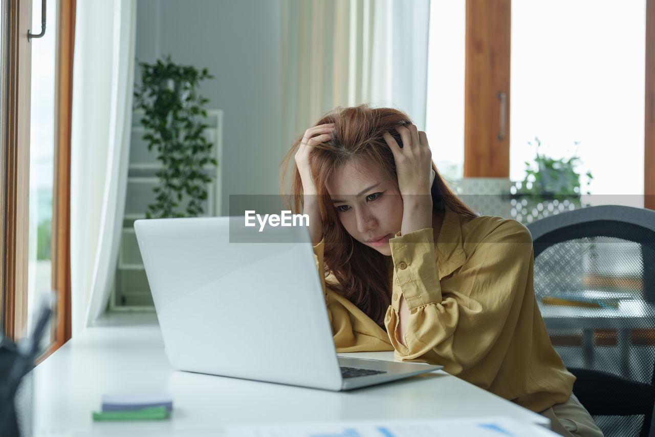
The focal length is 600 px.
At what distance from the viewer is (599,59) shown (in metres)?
2.72

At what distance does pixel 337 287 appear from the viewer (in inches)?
48.6

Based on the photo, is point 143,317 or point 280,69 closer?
point 143,317

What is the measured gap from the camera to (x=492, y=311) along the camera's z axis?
950 millimetres

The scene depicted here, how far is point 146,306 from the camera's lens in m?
2.15

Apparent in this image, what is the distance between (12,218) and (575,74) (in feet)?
8.02

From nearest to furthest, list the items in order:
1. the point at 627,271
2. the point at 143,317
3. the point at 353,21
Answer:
the point at 627,271 → the point at 143,317 → the point at 353,21

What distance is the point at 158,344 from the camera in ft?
4.06

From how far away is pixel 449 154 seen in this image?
2705 mm

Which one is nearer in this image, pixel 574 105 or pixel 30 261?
pixel 30 261

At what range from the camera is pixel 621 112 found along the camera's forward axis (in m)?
2.71

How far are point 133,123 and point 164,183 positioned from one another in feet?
0.87

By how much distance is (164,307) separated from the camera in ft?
2.70

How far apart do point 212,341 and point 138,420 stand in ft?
0.61

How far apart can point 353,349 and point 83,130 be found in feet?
2.91

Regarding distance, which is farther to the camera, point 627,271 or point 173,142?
point 173,142

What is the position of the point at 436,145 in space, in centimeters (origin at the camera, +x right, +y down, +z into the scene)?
(49, -33, 271)

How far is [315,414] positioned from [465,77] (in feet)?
7.63

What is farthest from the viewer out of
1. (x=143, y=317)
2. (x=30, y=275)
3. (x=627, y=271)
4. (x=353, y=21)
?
(x=353, y=21)

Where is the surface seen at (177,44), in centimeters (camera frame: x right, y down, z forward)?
(-65, -76, 261)

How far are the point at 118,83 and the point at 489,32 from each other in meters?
1.74

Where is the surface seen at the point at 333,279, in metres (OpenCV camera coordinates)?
(0.01, 0.13, 1.27)

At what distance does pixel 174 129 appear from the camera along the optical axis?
217 cm
